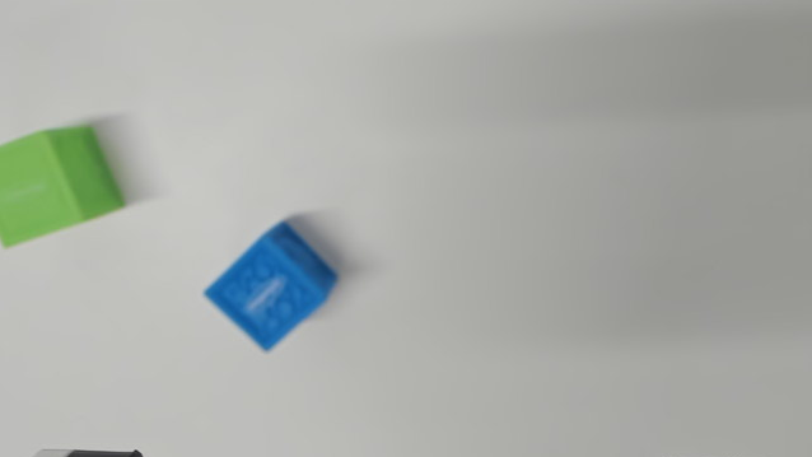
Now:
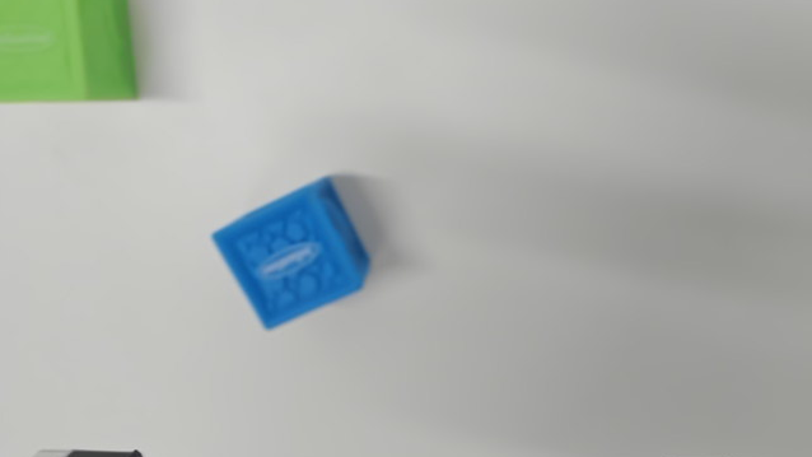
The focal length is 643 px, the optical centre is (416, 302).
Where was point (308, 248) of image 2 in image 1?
[277, 281]
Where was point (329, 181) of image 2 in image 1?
[285, 224]
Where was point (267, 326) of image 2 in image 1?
[265, 349]
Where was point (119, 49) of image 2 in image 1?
[99, 173]
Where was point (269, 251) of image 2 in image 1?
[248, 292]
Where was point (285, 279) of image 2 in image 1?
[268, 309]
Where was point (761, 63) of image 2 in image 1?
[596, 23]
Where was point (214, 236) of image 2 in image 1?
[205, 292]
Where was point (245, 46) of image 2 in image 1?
[190, 141]
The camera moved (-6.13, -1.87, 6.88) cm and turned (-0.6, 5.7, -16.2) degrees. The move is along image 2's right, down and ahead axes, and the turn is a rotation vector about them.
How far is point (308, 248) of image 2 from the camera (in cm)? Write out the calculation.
Match in image 1: (277, 281)
Lens distortion: small
Corrected for the turn = (277, 281) rotated by (0.6, -5.7, 16.2) degrees = (222, 226)
Shift in x = 222 − 308 = -86 px
Pixels from centre = 222 − 416 = -194 px
Depth = (focal length × move right − pixels from centre × move ahead) / shift = (643 × (-6.13) − (-194) × 6.88) / (-86) = (-3941.59 − (-1334.72)) / (-86) = -2606.87 / (-86) = 30.3 cm
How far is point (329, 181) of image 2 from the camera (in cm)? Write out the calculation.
Match in image 1: (285, 224)
Lens distortion: small
Corrected for the turn = (285, 224) rotated by (0.6, -5.7, 16.2) degrees = (246, 172)
Shift in x = 246 − 329 = -83 px
Pixels from centre = 246 − 416 = -170 px
Depth = (focal length × move right − pixels from centre × move ahead) / shift = (643 × (-6.13) − (-170) × 6.88) / (-83) = (-3941.59 − (-1169.6)) / (-83) = -2771.99 / (-83) = 33.4 cm
